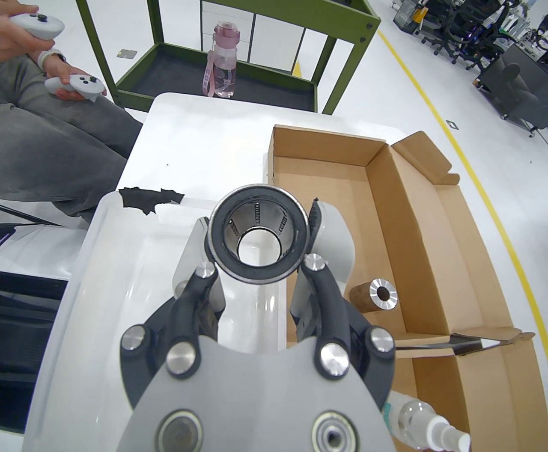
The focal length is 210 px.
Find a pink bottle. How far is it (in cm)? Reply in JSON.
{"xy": [222, 59], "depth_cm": 65.6}
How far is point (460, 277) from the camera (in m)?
0.341
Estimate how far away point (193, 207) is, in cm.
22.8
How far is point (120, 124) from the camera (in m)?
0.507
